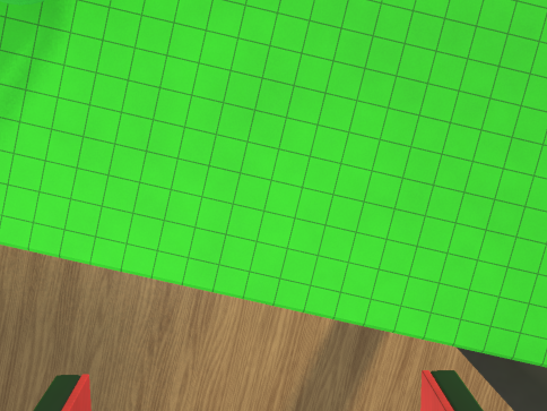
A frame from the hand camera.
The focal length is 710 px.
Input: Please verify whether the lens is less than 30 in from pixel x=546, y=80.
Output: yes
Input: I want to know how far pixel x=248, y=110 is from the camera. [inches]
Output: 13.8 in
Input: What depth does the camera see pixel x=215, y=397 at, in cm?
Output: 129.8 cm
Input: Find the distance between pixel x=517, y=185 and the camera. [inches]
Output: 14.3 in
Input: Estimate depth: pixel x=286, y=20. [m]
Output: 0.346 m
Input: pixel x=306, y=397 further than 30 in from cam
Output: yes
